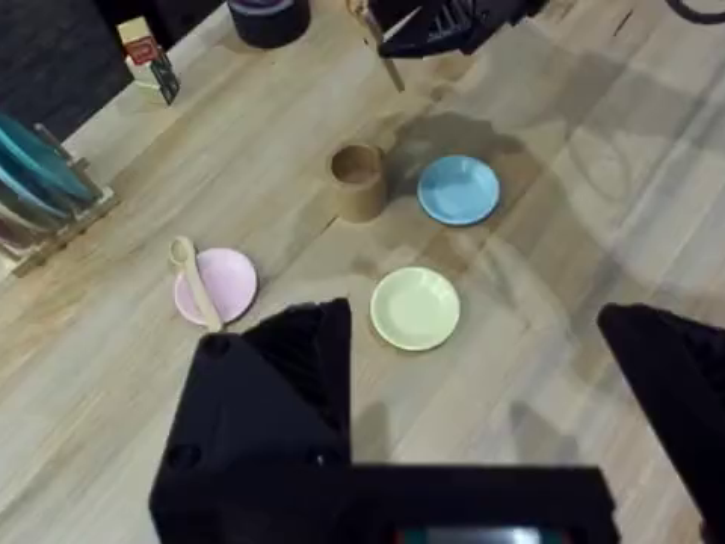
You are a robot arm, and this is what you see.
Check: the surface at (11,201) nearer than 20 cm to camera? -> no
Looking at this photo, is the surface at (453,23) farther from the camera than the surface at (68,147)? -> no
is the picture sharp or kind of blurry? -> it's a bit soft and blurry overall.
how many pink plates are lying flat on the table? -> just one
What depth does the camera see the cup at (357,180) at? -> 53.8 cm
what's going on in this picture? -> a black gripper is over a wooden table set with small pastel plates, a wooden spoon and a brown cup, with more plates standing in a rack at the left.
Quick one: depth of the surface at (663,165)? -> 55.1 cm
